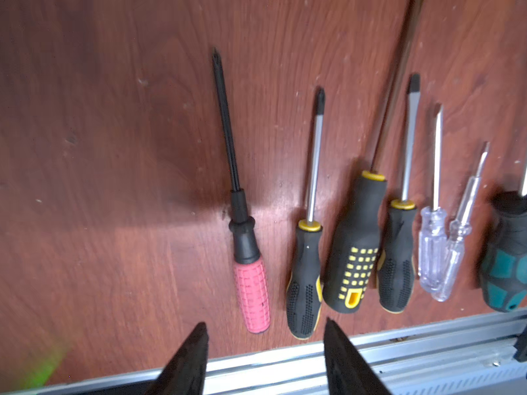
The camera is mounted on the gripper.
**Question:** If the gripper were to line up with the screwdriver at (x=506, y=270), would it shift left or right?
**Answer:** right

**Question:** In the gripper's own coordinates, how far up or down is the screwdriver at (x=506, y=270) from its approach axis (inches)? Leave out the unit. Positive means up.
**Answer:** -1.6

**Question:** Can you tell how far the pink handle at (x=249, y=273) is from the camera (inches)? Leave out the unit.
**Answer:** 5.5

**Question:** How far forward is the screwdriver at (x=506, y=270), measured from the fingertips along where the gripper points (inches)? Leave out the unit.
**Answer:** 2.9

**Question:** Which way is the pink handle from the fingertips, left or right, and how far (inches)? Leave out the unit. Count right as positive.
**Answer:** -0.5

